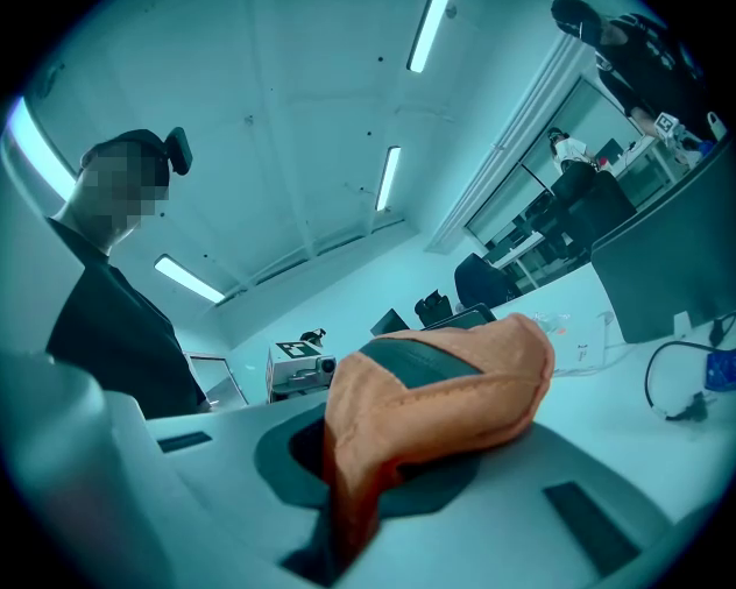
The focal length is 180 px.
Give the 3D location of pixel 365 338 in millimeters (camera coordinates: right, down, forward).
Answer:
(-53, 781, 3085)

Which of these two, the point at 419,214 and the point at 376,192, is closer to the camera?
the point at 376,192

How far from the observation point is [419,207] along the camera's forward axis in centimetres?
385.7

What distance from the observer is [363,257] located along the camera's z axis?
149.93 inches

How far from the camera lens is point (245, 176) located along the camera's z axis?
1670 millimetres

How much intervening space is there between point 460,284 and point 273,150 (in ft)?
8.378

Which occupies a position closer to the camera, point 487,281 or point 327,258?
point 487,281

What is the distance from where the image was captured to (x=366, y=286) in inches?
138.13

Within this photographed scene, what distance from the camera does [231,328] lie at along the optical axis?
9.646 feet

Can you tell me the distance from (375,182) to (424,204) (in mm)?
1304

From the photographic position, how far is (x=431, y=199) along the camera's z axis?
3.492m

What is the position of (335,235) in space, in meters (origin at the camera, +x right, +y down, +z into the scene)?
(-0.721, -1.322, 3.812)

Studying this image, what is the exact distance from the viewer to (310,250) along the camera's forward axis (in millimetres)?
3500

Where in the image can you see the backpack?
(444, 385)

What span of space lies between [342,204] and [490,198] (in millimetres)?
2882

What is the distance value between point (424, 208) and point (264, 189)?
331.1cm

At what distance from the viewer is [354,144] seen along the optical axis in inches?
84.89

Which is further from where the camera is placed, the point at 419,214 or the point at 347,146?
the point at 419,214
